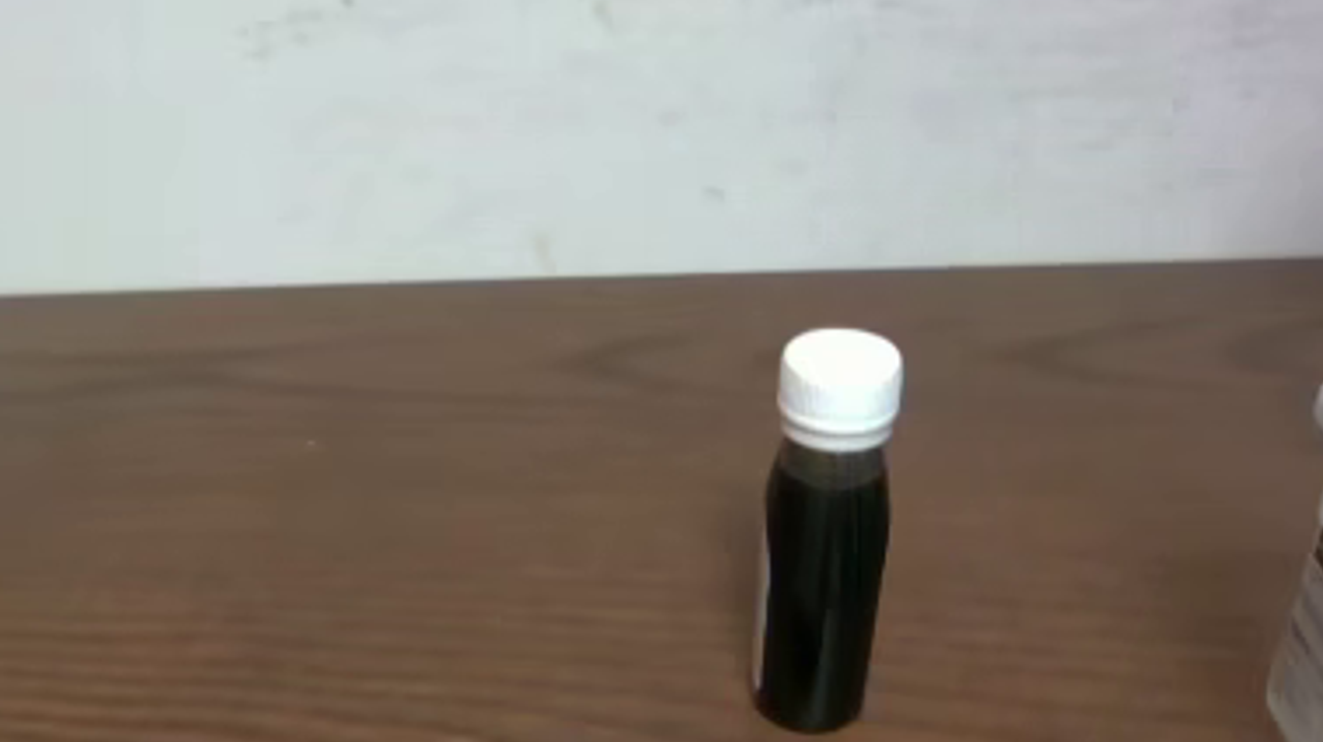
<question>Would the white cap located at (838, 365) have a smaller row number than the bottle located at (824, 491) in an image array where row 0 is the top?</question>
<answer>Yes</answer>
<question>A scanner reads this picture one horizontal line at a time, beginning with the bottom line. Which of the bottle located at (824, 491) or the white cap located at (838, 365) does it reach first?</question>
<answer>The bottle</answer>
